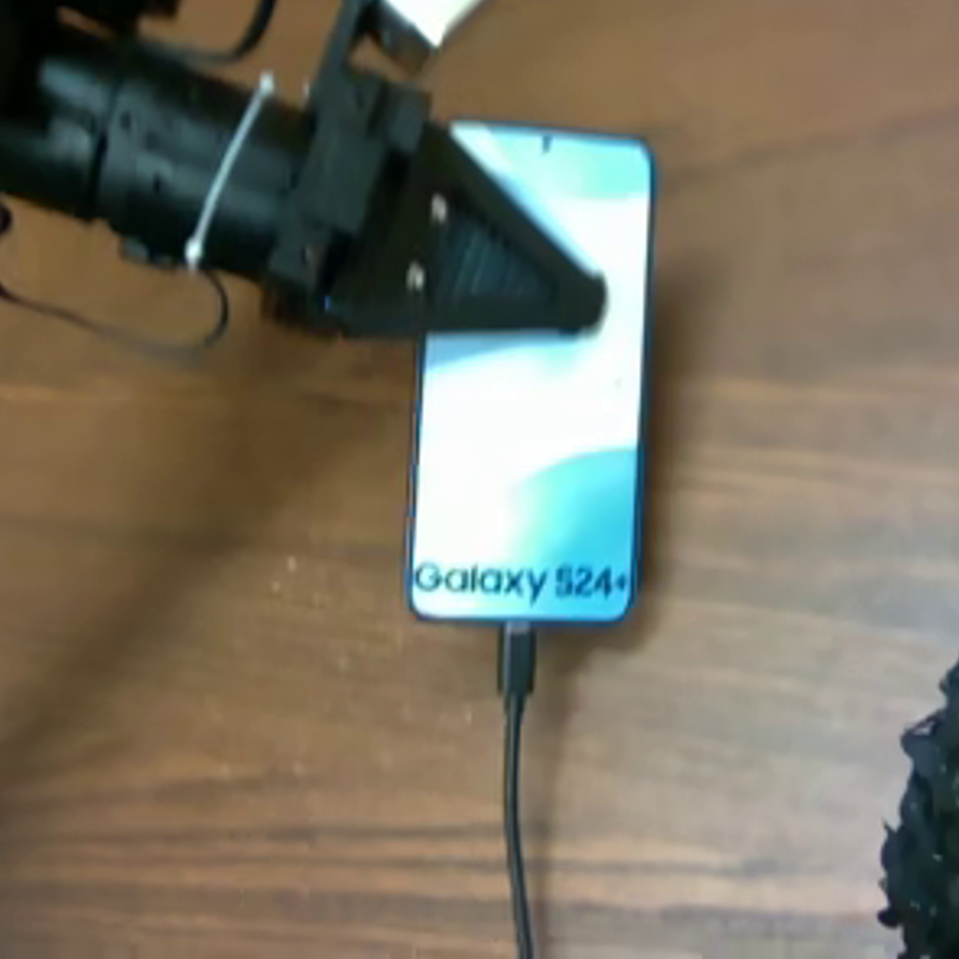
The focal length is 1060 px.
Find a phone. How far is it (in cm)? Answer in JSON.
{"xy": [531, 486], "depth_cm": 33.3}
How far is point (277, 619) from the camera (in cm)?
42.7
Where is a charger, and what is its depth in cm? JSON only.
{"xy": [515, 768], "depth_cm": 35.1}
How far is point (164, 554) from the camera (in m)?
0.466
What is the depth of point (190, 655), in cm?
43.8
